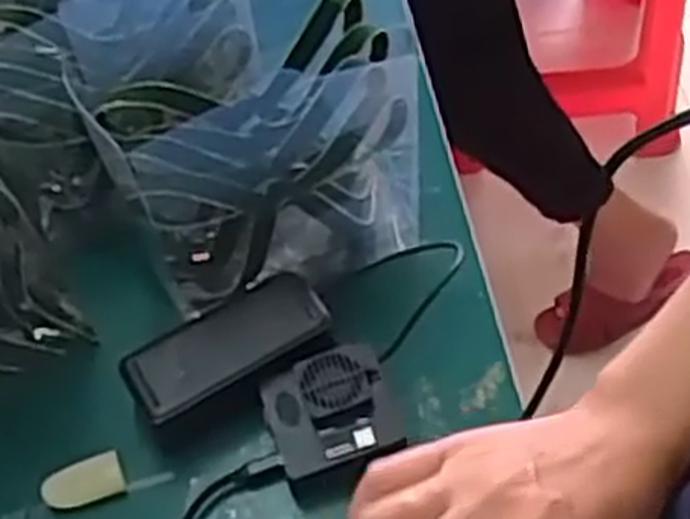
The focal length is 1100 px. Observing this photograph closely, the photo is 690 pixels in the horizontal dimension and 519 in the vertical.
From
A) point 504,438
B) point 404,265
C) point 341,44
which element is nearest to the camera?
point 504,438

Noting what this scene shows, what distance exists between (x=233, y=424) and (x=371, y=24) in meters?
0.272

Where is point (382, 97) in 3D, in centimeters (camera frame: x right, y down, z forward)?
(2.2, -9.8, 65.9)

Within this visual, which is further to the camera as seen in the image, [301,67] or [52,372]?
[52,372]

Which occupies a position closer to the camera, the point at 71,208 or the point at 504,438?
the point at 504,438

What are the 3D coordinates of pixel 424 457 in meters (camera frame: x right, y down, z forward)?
(0.032, 0.080, 0.447)

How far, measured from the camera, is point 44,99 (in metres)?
0.707

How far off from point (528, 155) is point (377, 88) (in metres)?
0.819

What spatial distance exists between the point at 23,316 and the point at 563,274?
1061 mm

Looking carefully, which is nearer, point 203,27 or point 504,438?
point 504,438

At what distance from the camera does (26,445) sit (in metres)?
0.753

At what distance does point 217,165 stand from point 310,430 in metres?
0.171

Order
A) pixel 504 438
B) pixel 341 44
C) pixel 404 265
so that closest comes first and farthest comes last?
pixel 504 438, pixel 341 44, pixel 404 265

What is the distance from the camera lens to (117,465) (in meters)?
0.700

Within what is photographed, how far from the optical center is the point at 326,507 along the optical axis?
69.3cm

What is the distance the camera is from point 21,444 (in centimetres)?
75.3

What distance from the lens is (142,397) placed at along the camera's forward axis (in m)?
0.682

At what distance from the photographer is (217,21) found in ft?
2.280

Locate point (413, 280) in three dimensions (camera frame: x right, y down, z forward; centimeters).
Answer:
(4.6, 1.4, 73.8)

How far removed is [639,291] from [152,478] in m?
0.946

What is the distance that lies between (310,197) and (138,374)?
15.4 centimetres

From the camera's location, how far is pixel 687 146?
5.529 ft

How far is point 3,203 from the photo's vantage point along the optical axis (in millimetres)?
624
